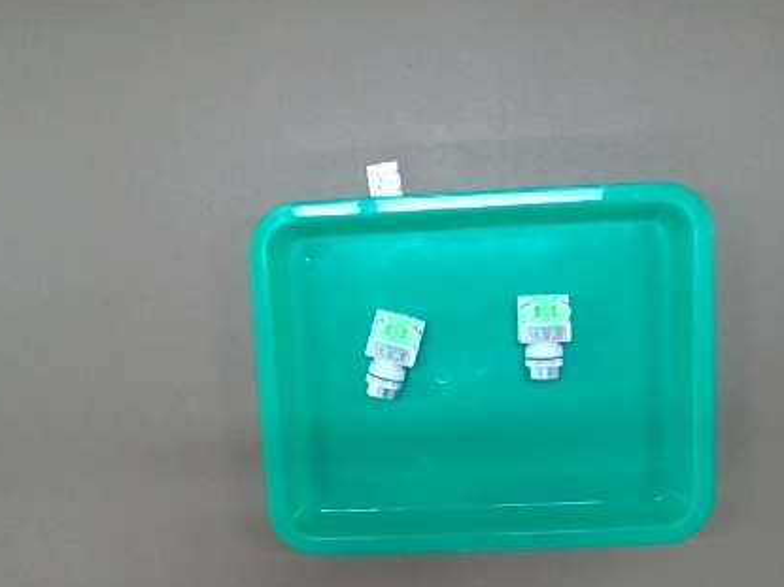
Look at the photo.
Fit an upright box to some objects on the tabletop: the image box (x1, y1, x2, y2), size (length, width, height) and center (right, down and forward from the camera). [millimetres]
green plastic tray: [251, 183, 716, 553], [327, 261, 32], [68, 58, 539] mm

